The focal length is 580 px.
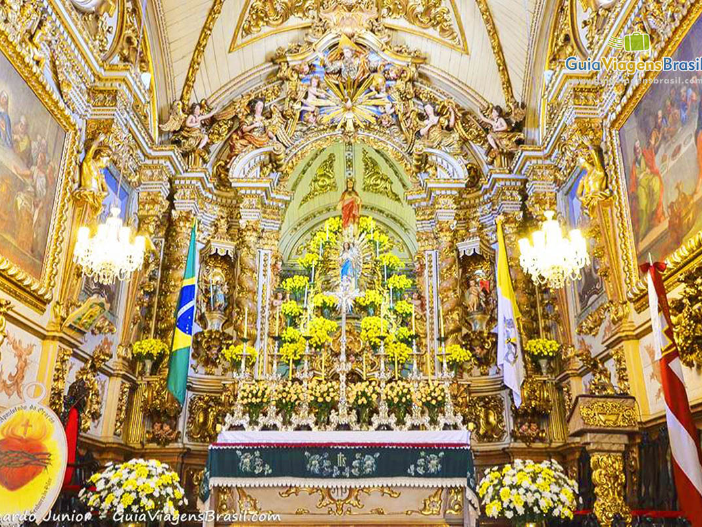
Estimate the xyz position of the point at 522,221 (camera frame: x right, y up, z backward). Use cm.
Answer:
(316, 78, -1072)

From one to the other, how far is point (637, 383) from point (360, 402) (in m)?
3.64

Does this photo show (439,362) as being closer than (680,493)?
No

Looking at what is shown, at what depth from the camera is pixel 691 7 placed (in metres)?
5.70

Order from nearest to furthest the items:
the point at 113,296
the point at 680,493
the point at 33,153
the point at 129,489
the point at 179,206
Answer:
1. the point at 680,493
2. the point at 129,489
3. the point at 33,153
4. the point at 113,296
5. the point at 179,206

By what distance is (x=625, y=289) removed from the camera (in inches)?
279

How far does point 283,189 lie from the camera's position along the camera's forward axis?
12.0 m

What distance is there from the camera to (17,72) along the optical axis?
6.46 meters

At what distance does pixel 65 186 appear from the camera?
740 cm

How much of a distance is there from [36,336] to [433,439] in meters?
4.92

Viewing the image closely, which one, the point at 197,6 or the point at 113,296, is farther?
the point at 197,6

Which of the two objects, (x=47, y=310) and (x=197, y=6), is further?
(x=197, y=6)

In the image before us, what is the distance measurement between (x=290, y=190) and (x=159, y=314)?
4943 mm

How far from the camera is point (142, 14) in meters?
9.91

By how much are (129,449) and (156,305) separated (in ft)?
7.84

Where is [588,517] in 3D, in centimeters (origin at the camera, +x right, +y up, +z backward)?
(257, -274, -629)

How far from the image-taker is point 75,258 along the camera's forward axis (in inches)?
286

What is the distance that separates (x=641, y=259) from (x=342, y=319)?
17.8 ft

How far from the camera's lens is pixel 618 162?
733 cm

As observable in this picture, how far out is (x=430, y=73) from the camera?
12570 mm

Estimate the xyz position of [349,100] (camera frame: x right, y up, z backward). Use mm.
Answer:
(-42, 3499, -12524)

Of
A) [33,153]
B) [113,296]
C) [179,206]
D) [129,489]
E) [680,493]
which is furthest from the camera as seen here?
[179,206]

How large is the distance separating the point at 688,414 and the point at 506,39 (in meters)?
8.51
